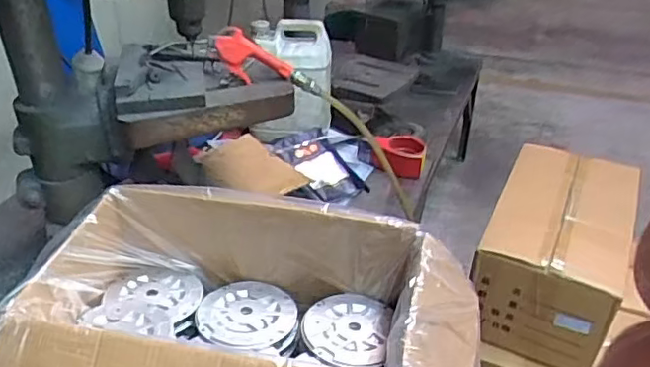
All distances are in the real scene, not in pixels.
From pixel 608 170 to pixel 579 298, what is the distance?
1.111 feet

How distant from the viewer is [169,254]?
33.96 inches

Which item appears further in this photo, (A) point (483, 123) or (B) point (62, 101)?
(A) point (483, 123)

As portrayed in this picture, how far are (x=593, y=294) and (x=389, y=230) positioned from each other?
453mm

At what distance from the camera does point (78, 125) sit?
2.903ft

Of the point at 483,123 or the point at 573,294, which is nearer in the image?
the point at 573,294

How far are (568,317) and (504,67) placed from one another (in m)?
1.98

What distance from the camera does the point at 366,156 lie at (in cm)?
126.0

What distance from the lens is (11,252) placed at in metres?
1.08

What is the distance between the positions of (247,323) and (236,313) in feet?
0.09

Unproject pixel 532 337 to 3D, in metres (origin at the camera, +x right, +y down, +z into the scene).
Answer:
(0.382, 0.283, 1.112)

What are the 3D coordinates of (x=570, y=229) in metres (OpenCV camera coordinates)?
(0.445, 0.083, 1.101)

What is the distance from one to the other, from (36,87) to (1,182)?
2.287ft

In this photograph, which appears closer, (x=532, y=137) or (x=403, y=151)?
(x=403, y=151)

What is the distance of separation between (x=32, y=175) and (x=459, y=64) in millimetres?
1507

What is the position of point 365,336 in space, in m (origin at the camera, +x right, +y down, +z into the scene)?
(0.053, 0.199, 0.779)

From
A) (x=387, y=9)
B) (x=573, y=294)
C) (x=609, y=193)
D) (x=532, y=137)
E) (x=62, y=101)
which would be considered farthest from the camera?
(x=532, y=137)

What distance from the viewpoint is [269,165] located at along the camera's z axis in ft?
3.70

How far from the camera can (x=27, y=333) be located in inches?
25.04

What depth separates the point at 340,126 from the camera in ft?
4.60

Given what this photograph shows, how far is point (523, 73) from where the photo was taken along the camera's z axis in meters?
2.80

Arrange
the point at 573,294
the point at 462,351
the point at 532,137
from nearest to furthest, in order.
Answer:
the point at 462,351, the point at 573,294, the point at 532,137

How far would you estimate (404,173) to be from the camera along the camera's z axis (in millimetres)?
1213
